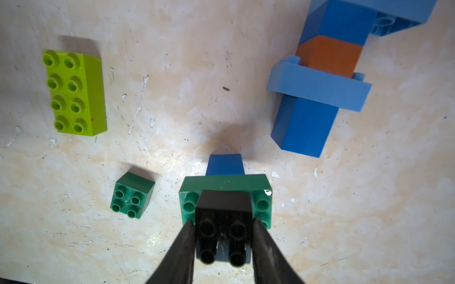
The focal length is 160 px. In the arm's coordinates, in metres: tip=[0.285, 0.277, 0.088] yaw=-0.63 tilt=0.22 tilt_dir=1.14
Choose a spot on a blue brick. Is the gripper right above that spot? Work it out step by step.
Blue brick: at (225, 164)
Spot straight below the gripper: (223, 227)
Gap right in the picture ~ 0.000 m
Gap up in the picture ~ 0.016 m
Picture right, in the arm's axes = (cos(yaw), sin(yaw)) = (cos(-0.63), sin(-0.63)) = (0.808, -0.589)
Picture up, in the arm's axes = (-sin(yaw), cos(yaw)) = (0.589, 0.808)
Move = gap right * picture right + gap up * picture up = 0.000 * (0.808, -0.589) + 0.016 * (0.589, 0.808) = (0.009, 0.013) m
Target = tip + move = (0.285, 0.277) + (0.009, 0.013) = (0.294, 0.290) m
Distance to move = sqrt(0.009**2 + 0.013**2) = 0.016 m
Lined up (within 0.02 m)? 0.016 < 0.02, so yes
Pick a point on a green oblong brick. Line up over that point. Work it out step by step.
Green oblong brick: at (225, 183)
Spot straight below the gripper: (223, 227)
Gap right in the picture ~ 0.000 m
Gap up in the picture ~ 0.016 m
Picture right, in the arm's axes = (cos(yaw), sin(yaw)) = (cos(-0.63), sin(-0.63)) = (0.808, -0.589)
Picture up, in the arm's axes = (-sin(yaw), cos(yaw)) = (0.589, 0.808)
Move = gap right * picture right + gap up * picture up = 0.000 * (0.808, -0.589) + 0.016 * (0.589, 0.808) = (0.009, 0.013) m
Target = tip + move = (0.285, 0.277) + (0.009, 0.013) = (0.294, 0.290) m
Distance to move = sqrt(0.009**2 + 0.013**2) = 0.016 m
Lined up to begin with (within 0.02 m)? 0.016 < 0.02, so yes
